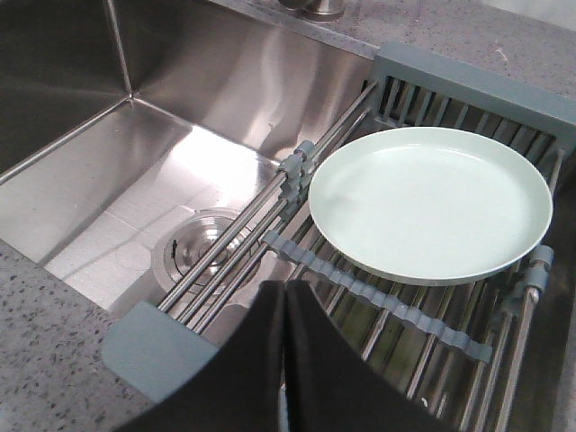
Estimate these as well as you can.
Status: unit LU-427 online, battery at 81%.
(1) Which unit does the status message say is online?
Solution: LU-427
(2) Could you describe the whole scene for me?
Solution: The view looks down at a stainless steel sink set in a speckled grey countertop, with a round drain in its base. A rack of metal bars with grey-green ends lies across part of the sink, and a pale green plate sits on it. A dark shape, likely part of the gripper, pokes in from the bottom edge.
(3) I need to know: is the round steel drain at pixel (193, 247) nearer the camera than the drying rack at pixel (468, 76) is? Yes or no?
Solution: no
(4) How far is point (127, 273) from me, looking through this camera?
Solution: 46.3 centimetres
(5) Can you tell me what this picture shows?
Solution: A pale mint-green plate rests on a slatted rack laid across a stainless steel sink.
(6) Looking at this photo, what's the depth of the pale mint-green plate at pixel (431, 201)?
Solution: 35.6 centimetres
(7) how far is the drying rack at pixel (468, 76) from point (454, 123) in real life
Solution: 4.4 centimetres
